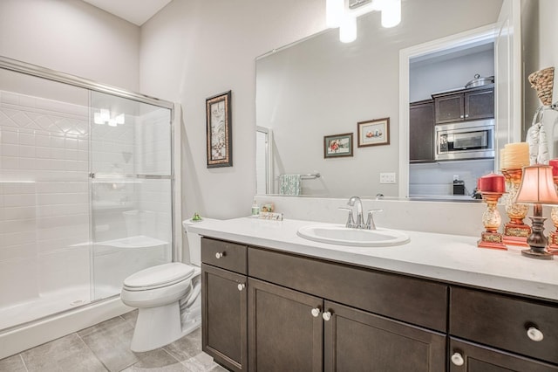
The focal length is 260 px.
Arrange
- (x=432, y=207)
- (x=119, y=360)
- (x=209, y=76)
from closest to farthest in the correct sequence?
(x=432, y=207)
(x=119, y=360)
(x=209, y=76)

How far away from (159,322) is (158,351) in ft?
0.55

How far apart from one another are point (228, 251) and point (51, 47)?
2613mm

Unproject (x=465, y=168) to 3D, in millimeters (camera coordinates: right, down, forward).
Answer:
(860, -79, 1224)

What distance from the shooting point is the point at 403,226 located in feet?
4.47

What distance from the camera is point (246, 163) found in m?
2.04

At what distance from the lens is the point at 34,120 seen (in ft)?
7.62

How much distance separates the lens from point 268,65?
1899mm

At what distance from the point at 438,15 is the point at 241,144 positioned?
1411 mm

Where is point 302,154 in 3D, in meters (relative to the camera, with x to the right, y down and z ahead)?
(0.15, -0.21, 1.75)

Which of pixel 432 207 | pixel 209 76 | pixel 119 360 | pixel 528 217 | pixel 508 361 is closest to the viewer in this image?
pixel 508 361

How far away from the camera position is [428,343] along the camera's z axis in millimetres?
804

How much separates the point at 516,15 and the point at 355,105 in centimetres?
72

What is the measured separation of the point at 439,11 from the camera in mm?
1283

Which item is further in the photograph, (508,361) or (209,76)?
(209,76)

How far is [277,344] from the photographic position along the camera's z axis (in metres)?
1.18

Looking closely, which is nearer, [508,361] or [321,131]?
[508,361]

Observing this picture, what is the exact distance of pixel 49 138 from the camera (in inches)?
94.7

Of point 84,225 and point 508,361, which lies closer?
point 508,361

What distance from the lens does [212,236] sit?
1.44m

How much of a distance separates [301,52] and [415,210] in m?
1.21

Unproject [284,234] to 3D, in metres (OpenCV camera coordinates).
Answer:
(0.03, 0.23, 1.27)

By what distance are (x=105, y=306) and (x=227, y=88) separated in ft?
6.56
